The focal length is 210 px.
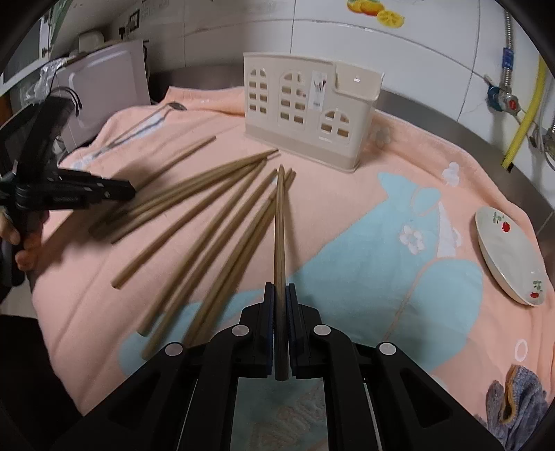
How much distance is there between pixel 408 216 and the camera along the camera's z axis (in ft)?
0.735

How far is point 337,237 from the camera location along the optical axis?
0.195 m

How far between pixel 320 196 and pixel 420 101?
0.879 ft

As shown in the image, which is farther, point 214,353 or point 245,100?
point 245,100

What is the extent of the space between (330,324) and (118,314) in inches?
6.53

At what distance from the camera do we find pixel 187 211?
0.204 m

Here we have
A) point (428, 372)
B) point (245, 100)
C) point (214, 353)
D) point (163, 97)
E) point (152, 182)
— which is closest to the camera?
point (214, 353)

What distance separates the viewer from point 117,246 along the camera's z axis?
0.169 meters

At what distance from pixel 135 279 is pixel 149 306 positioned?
31 mm

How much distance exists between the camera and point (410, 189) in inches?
10.36

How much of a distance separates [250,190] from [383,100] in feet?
0.888

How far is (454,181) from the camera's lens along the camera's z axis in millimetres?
265

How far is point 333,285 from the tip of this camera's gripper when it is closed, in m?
0.054

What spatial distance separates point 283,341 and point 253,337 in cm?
3.6

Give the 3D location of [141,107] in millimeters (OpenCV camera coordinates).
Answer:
(-344, -324, 384)

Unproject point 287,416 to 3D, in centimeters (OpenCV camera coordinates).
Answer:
(0.6, 11.2, 9.7)

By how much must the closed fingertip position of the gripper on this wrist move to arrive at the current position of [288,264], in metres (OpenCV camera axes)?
(0.008, -0.013, 0.044)

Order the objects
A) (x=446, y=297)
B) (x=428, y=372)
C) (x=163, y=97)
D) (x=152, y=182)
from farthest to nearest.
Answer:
(x=163, y=97), (x=152, y=182), (x=446, y=297), (x=428, y=372)

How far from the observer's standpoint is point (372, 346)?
12.8cm

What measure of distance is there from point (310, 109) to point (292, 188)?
0.356 ft

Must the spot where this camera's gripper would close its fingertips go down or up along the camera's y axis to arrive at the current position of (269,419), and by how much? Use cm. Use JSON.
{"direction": "down", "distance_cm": 7.6}

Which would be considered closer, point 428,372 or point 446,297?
point 428,372

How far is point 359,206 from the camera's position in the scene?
0.744 feet

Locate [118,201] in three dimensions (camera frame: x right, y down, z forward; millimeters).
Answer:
(-194, -42, 206)

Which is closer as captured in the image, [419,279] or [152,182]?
[419,279]

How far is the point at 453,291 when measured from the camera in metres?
0.155

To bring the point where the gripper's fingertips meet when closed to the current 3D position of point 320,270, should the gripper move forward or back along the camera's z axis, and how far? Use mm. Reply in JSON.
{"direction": "forward", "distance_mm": 41}
